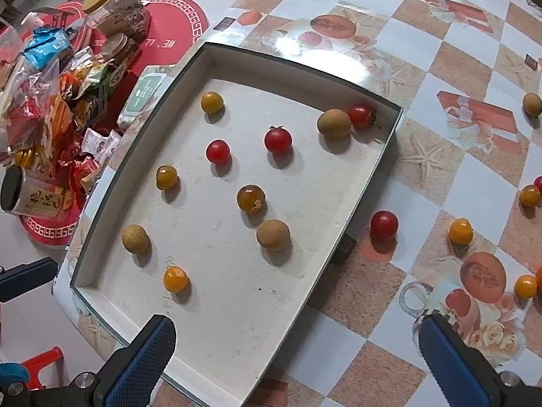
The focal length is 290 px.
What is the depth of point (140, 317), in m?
0.247
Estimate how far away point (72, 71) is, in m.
0.460
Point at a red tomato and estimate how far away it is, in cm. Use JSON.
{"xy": [385, 222], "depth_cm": 21.5}
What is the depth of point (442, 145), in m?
0.234
